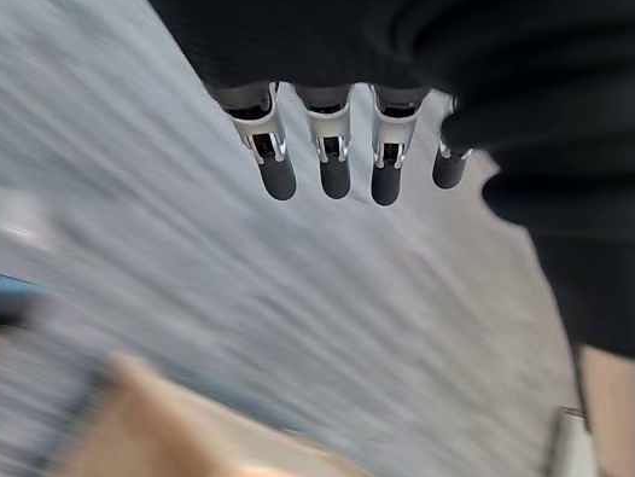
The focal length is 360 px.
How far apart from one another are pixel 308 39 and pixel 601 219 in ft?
0.25

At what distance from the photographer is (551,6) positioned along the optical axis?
51 mm

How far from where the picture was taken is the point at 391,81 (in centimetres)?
8.9

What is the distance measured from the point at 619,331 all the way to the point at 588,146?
56 millimetres

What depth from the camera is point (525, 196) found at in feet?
0.26

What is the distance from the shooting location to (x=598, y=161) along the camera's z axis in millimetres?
72

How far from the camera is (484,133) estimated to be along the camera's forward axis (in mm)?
69

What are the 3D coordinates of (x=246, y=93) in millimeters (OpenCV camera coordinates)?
(-27, -56, 145)

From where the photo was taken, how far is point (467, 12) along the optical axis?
5.9cm

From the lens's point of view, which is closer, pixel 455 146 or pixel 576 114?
pixel 576 114

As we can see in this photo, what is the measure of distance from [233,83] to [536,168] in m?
0.08

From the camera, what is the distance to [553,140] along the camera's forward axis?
0.06 metres

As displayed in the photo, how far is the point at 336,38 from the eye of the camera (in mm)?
81

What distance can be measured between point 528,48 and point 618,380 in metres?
0.10

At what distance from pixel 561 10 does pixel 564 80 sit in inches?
0.41

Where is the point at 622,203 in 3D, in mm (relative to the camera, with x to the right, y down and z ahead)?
(64, -7, 72)

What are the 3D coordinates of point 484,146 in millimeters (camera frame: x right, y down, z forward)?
(34, -19, 72)

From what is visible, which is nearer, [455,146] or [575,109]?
[575,109]

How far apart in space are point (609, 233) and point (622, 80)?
3.9 centimetres

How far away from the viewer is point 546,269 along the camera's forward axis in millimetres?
100
